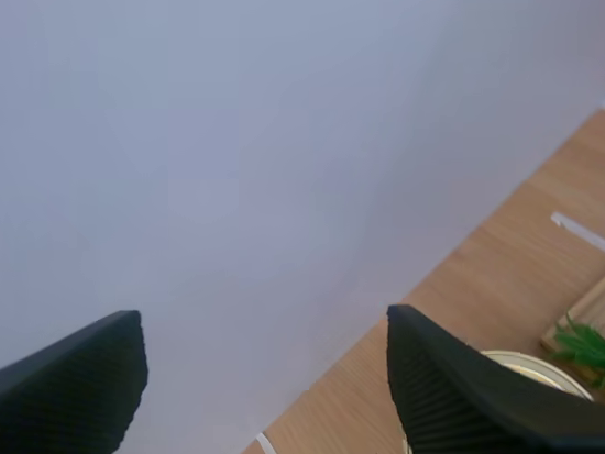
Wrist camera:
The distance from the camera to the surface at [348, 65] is 30.1 cm.
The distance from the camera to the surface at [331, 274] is 42.7 cm.
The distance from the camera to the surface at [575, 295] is 44.8 cm.
